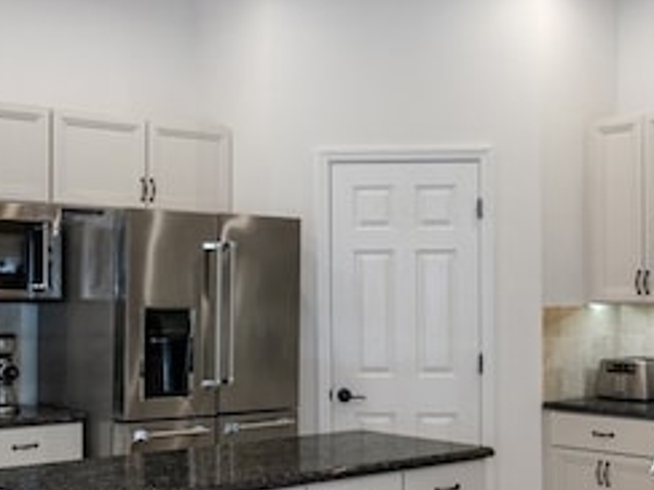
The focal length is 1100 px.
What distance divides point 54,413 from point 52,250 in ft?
2.34

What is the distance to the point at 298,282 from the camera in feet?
17.0

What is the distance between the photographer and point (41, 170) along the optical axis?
498 centimetres

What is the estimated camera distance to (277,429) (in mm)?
5011

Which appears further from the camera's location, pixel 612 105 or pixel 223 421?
pixel 612 105

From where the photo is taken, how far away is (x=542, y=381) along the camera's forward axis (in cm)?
528

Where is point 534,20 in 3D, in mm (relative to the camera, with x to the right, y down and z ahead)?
(993, -1066, 5416)

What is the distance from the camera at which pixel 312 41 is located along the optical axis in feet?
17.9

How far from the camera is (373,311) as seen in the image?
17.5 ft

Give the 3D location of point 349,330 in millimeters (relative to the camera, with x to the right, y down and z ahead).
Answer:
(110, 418, 5321)

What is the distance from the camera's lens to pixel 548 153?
17.6 feet

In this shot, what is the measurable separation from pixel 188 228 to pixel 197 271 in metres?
0.19

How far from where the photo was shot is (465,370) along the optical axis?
17.3 feet

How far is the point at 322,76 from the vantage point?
5431 mm

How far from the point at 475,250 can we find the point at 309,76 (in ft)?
3.81

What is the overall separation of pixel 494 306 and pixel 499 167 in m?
0.67

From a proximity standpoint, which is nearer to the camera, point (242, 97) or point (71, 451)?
point (71, 451)

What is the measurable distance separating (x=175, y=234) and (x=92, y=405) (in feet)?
2.68

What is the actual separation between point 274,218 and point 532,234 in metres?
1.23

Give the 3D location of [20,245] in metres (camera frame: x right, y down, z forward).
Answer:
(-1.34, 0.00, 4.83)
